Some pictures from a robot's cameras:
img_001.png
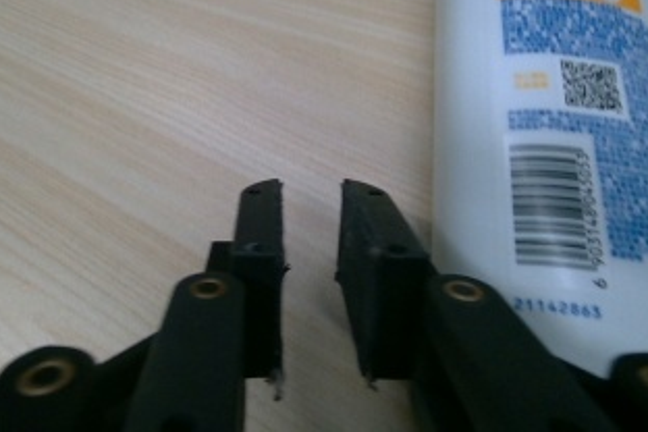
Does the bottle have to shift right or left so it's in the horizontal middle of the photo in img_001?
Left.
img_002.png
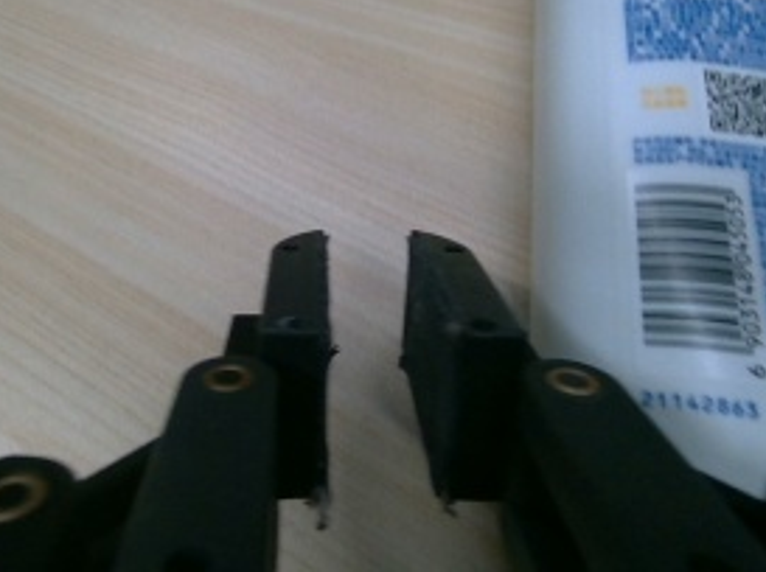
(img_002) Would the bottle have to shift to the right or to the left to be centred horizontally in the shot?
Left.
